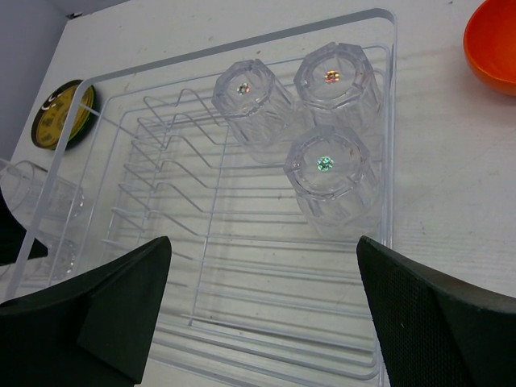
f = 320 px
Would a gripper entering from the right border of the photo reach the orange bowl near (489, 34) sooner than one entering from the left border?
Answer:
yes
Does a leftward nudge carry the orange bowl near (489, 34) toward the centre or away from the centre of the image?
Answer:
toward the centre
